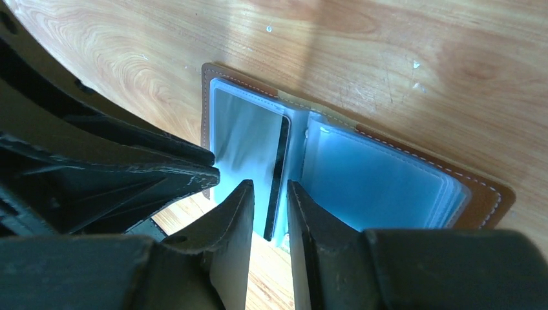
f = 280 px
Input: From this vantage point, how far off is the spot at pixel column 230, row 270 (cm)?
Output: 7.1 centimeters
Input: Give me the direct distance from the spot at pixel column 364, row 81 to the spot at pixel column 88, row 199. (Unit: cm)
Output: 13.3 centimeters
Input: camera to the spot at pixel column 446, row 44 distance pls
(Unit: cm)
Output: 9.1 centimeters
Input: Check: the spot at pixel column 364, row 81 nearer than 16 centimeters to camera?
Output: yes
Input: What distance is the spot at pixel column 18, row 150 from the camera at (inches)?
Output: 3.2 inches
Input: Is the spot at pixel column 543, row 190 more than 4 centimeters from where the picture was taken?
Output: yes
